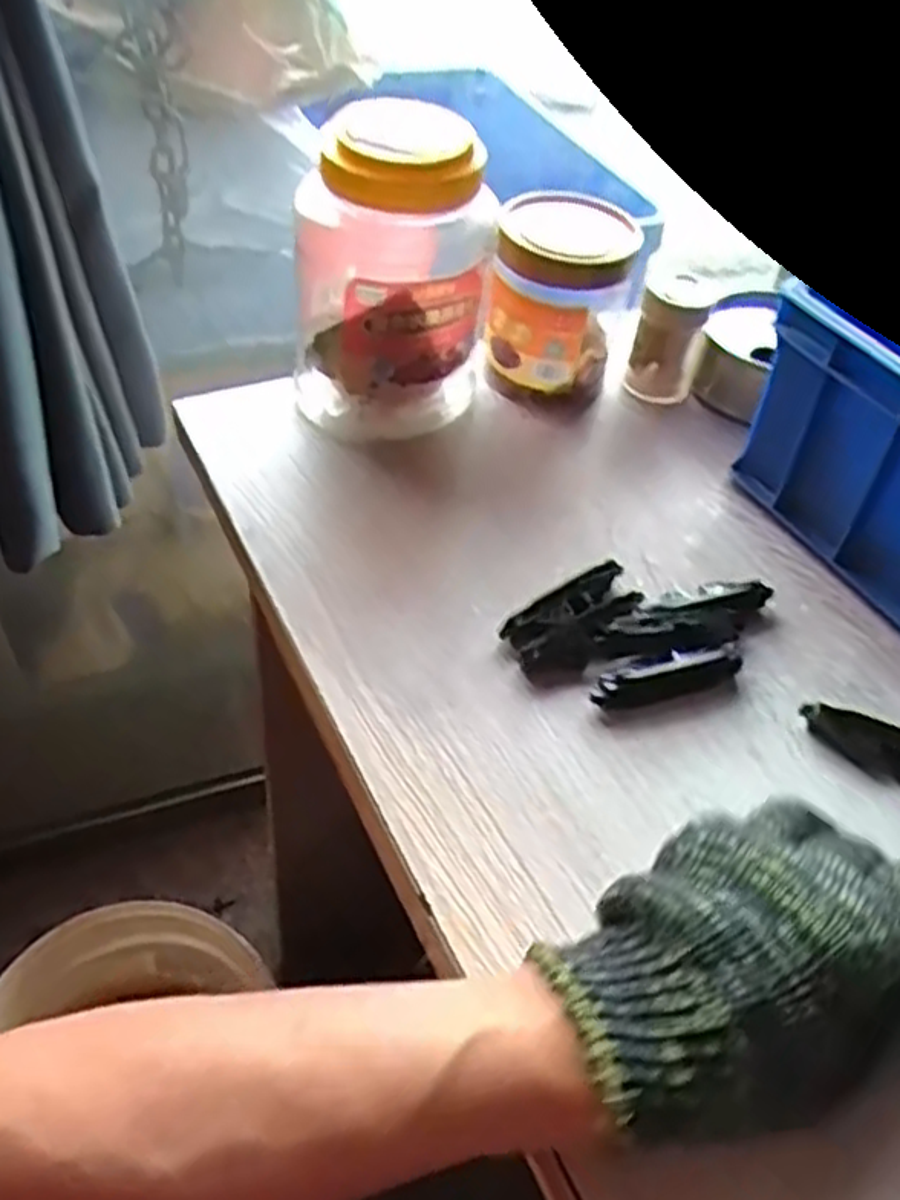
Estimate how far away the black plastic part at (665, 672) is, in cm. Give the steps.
Opposite edges: (590, 694), (742, 662)
True size ≈ 7.6 cm
Size in pixels = √((742 − 590)² + (694 − 662)²) = 155 px
Focal length ≈ 960 px
Distance = focal length × true size ÷ size in pixels = 960 × 7.6 ÷ 155 = 47.1 cm
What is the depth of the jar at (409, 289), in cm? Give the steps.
Opposite edges: (396, 97), (396, 440)
True size ≈ 20.2 cm
Size in pixels = 440 − 97 = 343 px
Distance = focal length × true size ÷ size in pixels = 960 × 20.2 ÷ 343 = 56.5 cm
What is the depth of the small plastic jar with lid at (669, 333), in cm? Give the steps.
Opposite edges: (688, 272), (648, 404)
True size ≈ 9.1 cm
Size in pixels = √((688 − 648)² + (404 − 272)²) = 138 px
Distance = focal length × true size ÷ size in pixels = 960 × 9.1 ÷ 138 = 63.3 cm
